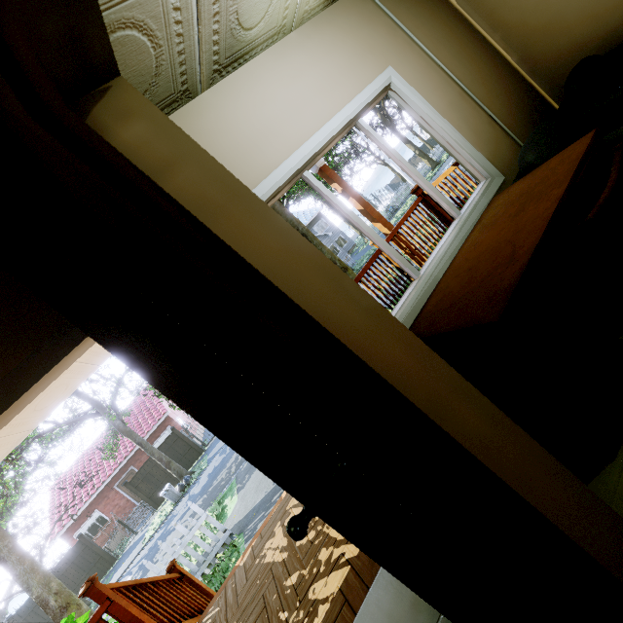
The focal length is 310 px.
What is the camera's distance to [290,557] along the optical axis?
2.69 metres

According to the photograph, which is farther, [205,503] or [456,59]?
[205,503]

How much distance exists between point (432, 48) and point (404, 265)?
2233 millimetres

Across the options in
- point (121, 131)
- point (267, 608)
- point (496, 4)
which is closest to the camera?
point (121, 131)

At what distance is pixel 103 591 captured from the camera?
2.91m

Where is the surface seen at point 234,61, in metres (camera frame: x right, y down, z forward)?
(-0.53, -1.72, 2.14)

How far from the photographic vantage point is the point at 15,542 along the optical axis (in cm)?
781

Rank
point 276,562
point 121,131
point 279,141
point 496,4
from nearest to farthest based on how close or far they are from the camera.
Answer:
point 121,131 → point 279,141 → point 276,562 → point 496,4

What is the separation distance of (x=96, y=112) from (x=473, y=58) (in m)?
3.73

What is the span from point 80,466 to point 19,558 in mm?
21945

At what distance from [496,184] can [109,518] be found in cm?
3013

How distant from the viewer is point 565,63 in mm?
3031

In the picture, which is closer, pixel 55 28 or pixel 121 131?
pixel 55 28

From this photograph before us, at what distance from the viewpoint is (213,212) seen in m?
0.74

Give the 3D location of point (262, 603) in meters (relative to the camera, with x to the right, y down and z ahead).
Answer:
(-0.41, 2.40, 2.57)

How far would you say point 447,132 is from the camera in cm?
271

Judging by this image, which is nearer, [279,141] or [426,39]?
[279,141]

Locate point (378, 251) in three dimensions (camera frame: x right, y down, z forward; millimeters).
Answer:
(985, -884, 4602)

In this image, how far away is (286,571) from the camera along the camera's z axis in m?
2.59

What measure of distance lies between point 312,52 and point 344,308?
2.65 m

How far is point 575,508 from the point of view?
85 centimetres

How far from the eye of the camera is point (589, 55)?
268 centimetres

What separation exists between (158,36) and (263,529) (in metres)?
4.29
